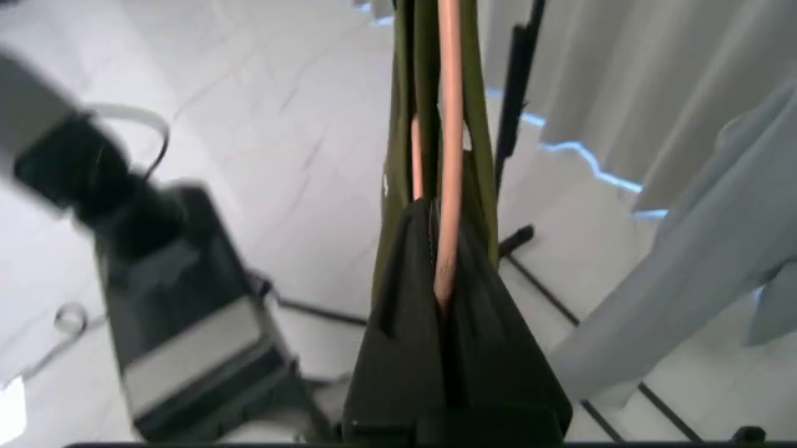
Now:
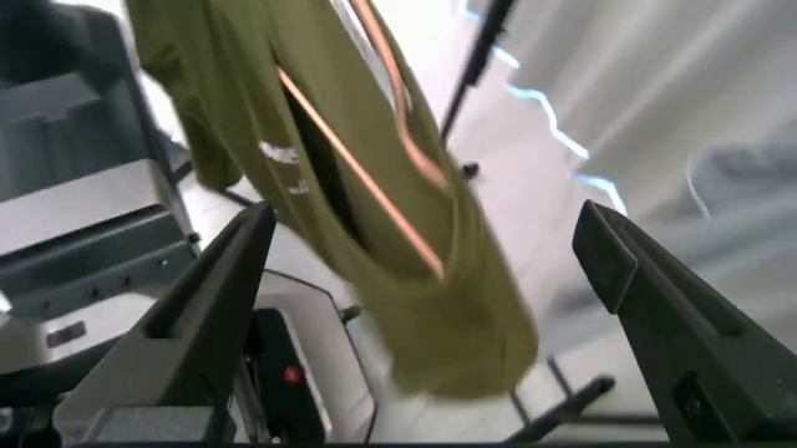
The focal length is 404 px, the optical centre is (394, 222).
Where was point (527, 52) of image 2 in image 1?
[550, 108]
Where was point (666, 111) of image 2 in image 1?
[710, 128]
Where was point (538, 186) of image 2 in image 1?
[600, 231]
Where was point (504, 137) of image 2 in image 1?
[551, 192]
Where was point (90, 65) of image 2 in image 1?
[189, 232]
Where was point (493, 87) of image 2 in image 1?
[527, 150]
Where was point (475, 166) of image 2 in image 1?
[529, 227]
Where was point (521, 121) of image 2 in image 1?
[563, 173]
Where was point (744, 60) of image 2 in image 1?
[774, 62]
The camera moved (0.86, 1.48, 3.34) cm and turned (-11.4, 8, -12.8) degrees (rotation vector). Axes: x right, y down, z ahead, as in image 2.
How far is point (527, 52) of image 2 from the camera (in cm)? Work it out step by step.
Match in image 1: (550, 108)
Lens distortion: small
With the camera's turn undone = (550, 108) rotated by (11.4, -8, 12.8) degrees = (527, 57)
Disparity in y = 57 - 52 = 5 px, too small to triangulate
Estimated depth: about 138.7 cm
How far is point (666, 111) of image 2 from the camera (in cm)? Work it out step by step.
Match in image 1: (710, 128)
Lens distortion: small
With the camera's turn undone = (710, 128) rotated by (11.4, -8, 12.8) degrees = (660, 118)
Disparity in y = 118 - 111 = 7 px, too small to triangulate
Estimated depth: about 107.5 cm
